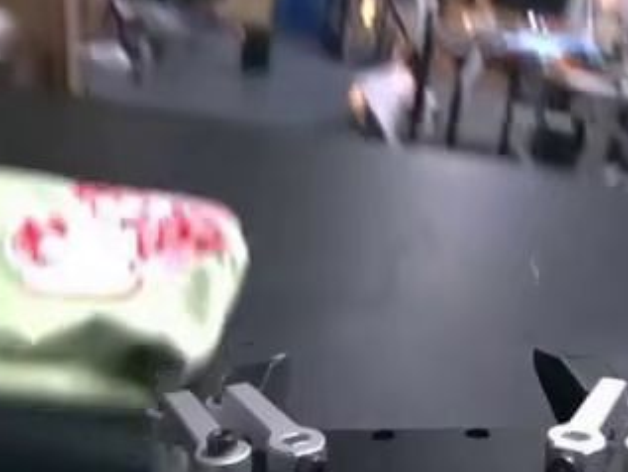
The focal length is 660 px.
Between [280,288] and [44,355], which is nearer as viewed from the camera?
[44,355]

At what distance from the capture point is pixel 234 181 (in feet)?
2.02

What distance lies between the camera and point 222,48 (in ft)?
20.20

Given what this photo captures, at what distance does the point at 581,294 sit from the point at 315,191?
259 millimetres

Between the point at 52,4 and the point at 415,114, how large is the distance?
1507 mm

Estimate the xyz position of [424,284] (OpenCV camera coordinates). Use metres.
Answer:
(0.082, 0.035, 0.473)

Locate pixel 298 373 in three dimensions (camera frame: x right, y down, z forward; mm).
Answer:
(-8, 75, 361)

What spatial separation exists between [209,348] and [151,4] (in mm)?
6815

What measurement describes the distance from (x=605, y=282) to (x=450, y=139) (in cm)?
198.7

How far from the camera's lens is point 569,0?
382.4cm

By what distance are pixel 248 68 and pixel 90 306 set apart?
5.31m

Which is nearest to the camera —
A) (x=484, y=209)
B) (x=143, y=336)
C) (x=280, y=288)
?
(x=143, y=336)

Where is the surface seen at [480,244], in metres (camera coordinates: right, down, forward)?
(0.144, 0.008, 0.550)

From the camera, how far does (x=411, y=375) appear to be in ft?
1.21

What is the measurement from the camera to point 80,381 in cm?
30.5

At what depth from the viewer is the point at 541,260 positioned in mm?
533

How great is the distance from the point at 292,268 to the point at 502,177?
36.2 centimetres

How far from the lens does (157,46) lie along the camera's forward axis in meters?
5.77

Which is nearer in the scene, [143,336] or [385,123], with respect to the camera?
[143,336]

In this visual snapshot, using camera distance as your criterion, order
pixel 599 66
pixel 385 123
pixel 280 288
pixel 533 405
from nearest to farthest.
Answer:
pixel 533 405, pixel 280 288, pixel 599 66, pixel 385 123

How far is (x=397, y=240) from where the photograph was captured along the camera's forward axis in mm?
535

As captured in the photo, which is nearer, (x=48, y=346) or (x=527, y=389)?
(x=48, y=346)

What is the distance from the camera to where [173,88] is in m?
4.49
